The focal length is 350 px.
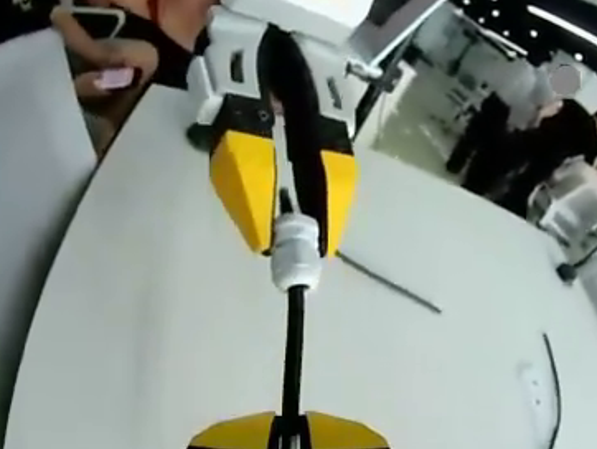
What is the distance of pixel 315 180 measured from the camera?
0.514 ft

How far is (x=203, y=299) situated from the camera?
0.289m

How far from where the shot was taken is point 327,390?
27.5 cm

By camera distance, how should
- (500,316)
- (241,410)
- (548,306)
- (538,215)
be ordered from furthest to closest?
(538,215)
(548,306)
(500,316)
(241,410)

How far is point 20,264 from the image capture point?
0.226m

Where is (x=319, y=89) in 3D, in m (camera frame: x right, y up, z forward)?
(0.011, 0.070, 0.173)

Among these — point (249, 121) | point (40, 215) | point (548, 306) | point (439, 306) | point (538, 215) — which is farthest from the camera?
point (538, 215)

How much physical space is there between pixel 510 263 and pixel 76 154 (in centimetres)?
74.8

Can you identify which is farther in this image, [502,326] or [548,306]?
[548,306]

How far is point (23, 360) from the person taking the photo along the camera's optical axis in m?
0.179

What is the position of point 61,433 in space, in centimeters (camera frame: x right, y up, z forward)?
(-15.5, -13.6, 16.1)

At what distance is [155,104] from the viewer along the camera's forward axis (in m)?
0.475

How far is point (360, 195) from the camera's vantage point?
52.0cm

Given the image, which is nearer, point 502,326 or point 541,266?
point 502,326

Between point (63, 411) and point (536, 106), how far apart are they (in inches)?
123.50

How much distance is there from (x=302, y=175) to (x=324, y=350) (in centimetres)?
19.7

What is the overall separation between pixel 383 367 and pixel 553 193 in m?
2.794

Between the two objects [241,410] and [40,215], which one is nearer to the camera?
[241,410]

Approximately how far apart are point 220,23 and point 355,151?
49.3 cm

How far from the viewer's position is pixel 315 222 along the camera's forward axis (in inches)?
5.50

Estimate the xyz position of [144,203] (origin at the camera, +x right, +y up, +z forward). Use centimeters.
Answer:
(-15.8, 2.3, 33.6)

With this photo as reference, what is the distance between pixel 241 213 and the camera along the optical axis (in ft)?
0.441

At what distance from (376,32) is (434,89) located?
4569 millimetres
